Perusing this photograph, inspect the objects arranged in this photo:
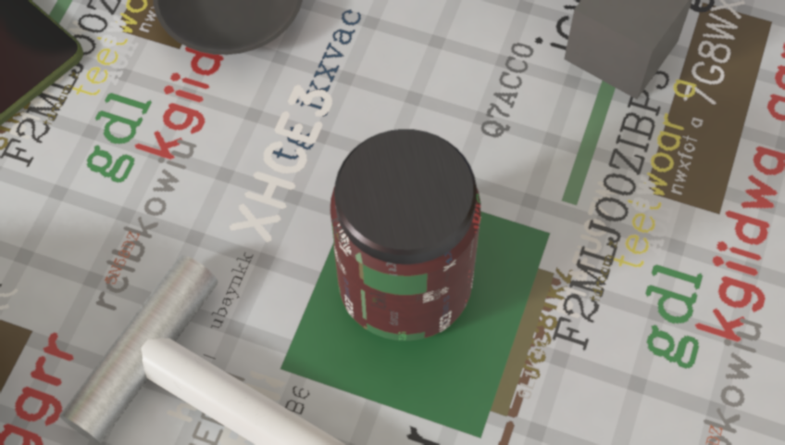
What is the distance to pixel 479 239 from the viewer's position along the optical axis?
2.396 feet

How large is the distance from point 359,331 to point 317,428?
0.069 m

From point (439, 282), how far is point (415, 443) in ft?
0.329

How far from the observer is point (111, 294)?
2.351 feet

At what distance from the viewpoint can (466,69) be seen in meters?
0.783

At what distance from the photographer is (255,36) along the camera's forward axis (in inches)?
31.09

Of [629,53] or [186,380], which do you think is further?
[629,53]

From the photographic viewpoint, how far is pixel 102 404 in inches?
26.03

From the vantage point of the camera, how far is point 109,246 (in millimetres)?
730

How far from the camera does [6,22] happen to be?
0.792m

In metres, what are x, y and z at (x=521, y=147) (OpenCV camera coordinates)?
(0.079, -0.045, 0.758)

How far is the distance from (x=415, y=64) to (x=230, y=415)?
0.258 metres

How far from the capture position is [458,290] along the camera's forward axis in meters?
0.664

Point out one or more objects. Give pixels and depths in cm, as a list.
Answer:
- hammer [180,372]: 66.8 cm

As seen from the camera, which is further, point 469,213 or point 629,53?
point 629,53

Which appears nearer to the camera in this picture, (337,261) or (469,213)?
(469,213)

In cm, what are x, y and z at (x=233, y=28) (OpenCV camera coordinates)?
(-10.1, -12.4, 79.3)

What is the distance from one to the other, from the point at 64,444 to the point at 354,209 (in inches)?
8.47
